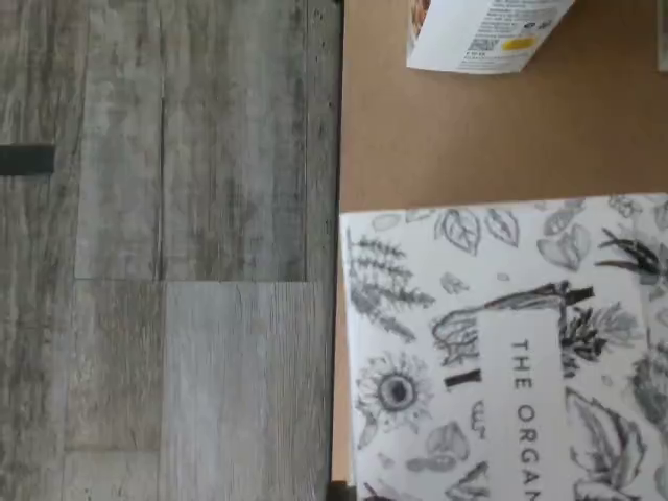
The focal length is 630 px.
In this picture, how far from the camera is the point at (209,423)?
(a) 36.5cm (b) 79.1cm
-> a
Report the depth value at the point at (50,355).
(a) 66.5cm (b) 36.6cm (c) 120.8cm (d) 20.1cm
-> b
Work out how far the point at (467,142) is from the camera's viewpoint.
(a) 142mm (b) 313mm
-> b
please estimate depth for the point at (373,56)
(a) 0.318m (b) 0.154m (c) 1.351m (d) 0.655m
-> a
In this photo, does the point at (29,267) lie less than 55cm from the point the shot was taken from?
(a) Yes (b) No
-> a
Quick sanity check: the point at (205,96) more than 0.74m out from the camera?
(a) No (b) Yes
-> a
